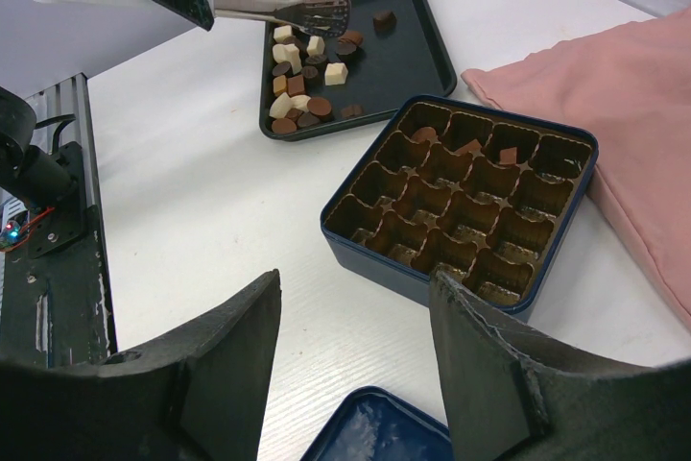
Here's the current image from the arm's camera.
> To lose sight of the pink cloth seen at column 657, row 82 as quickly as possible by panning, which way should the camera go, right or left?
left
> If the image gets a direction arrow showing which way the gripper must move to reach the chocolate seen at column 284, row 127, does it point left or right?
left
